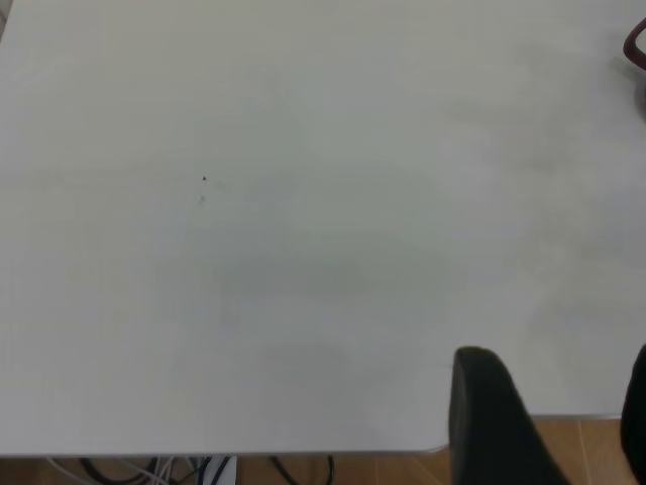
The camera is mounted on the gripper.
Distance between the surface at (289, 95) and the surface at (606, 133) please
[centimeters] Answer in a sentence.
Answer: Taking depth into account, the surface at (289, 95) and the surface at (606, 133) are 29.2 centimeters apart.
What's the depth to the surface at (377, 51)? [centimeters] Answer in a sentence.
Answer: The surface at (377, 51) lies at roughly 61.1 centimeters from the camera.
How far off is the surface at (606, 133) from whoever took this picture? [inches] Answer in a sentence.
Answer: From where the picture was taken, the surface at (606, 133) is about 22.3 inches away.
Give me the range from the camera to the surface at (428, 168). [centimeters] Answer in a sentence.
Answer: The camera is separated from the surface at (428, 168) by 55.1 centimeters.
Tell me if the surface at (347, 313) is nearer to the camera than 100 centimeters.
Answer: Yep.
